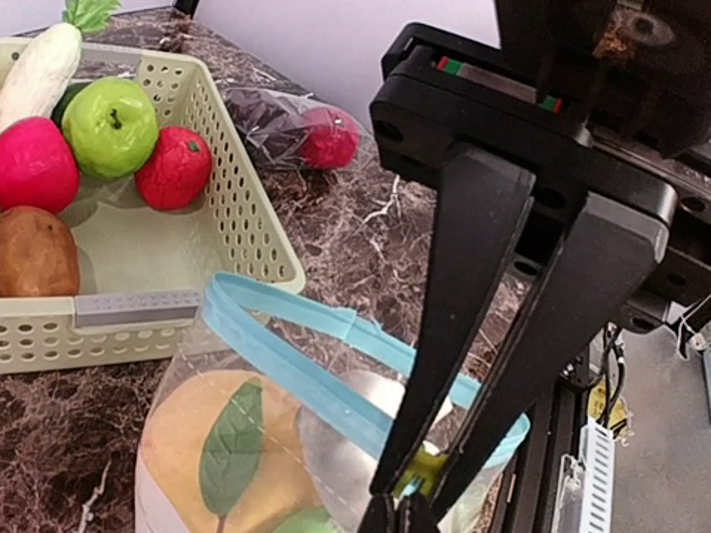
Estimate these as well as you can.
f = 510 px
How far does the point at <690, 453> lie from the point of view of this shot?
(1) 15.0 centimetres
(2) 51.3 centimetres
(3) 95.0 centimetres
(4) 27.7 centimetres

2

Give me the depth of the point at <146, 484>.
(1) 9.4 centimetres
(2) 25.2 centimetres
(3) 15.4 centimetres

3

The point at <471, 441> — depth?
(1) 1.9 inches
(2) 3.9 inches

2

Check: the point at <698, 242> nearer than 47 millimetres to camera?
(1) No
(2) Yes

1

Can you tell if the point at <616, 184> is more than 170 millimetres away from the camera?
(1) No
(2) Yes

1

